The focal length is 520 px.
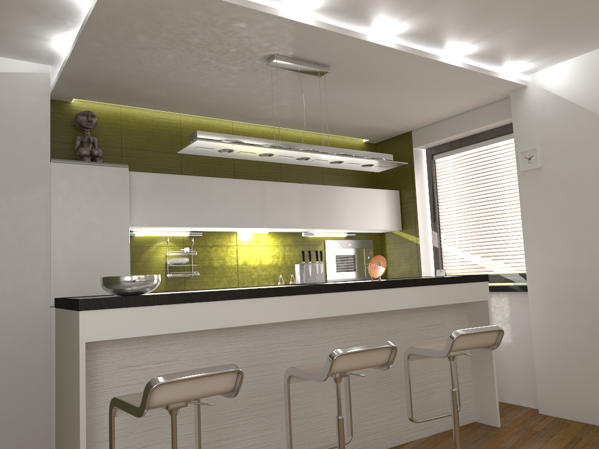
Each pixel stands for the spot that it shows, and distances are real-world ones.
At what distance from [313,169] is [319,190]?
0.48 metres

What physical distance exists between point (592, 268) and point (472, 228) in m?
1.37

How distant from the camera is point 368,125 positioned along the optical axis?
524cm

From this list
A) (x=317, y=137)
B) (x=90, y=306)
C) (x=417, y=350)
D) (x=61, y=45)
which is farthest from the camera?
(x=317, y=137)

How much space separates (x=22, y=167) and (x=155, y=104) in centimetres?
123

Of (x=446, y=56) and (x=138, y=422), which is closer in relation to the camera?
(x=138, y=422)

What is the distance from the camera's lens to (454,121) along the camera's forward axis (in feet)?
16.6

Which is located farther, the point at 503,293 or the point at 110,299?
the point at 503,293

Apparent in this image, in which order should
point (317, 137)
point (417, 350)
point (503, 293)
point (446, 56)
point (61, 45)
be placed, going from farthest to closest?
point (317, 137) → point (503, 293) → point (446, 56) → point (61, 45) → point (417, 350)

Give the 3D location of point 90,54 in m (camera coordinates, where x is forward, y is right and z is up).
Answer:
(3.32, -1.34, 1.09)

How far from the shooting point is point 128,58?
3.40 m

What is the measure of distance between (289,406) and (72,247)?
6.50 ft

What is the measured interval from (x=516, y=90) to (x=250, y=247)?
2717mm

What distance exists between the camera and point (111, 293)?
107 inches

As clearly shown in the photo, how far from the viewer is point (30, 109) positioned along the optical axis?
11.7ft

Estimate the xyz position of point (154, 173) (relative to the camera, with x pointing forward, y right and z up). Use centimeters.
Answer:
(414, -115, 40)

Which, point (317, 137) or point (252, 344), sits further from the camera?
point (317, 137)

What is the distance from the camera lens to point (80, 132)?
4.18m

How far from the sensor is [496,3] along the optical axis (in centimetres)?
309

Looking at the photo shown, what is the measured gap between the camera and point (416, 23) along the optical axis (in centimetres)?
329

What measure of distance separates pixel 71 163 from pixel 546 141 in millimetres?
3625

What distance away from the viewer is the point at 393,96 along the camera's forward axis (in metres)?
4.40

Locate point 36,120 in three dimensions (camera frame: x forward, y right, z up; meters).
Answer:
(3.57, -1.81, 0.72)
